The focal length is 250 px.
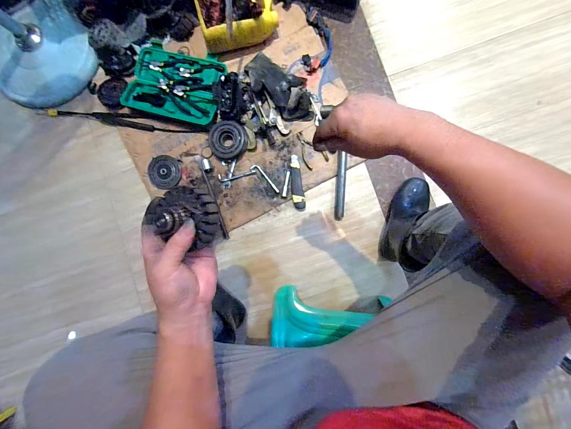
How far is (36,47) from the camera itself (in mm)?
841

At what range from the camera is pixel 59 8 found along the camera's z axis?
0.869 m

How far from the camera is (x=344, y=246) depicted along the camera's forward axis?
769 millimetres

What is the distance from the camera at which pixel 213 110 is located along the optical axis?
0.787m

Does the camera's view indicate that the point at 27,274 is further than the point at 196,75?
Yes

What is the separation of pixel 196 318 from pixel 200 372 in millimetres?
64

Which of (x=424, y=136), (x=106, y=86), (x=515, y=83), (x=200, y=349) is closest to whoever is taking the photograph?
(x=424, y=136)

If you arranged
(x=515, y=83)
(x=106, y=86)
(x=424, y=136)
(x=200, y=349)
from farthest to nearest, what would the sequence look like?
(x=106, y=86) → (x=515, y=83) → (x=200, y=349) → (x=424, y=136)

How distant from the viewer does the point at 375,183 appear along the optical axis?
2.574 feet

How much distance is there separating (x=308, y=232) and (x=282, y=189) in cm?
15.5

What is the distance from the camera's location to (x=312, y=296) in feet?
2.501

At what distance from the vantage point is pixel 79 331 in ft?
2.911

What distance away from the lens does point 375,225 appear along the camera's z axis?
0.761 meters

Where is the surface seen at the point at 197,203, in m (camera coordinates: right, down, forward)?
(-0.101, -0.013, 0.287)

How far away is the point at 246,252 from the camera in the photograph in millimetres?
782

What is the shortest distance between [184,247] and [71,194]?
0.889 m

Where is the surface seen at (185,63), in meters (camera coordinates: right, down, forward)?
(-0.323, -0.488, 0.813)

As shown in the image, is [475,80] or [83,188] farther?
[83,188]

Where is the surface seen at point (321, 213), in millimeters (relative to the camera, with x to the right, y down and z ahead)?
(109, -4, 765)

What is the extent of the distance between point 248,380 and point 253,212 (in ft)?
1.568

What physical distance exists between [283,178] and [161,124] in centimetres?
43.6

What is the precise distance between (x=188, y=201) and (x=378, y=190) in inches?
25.30
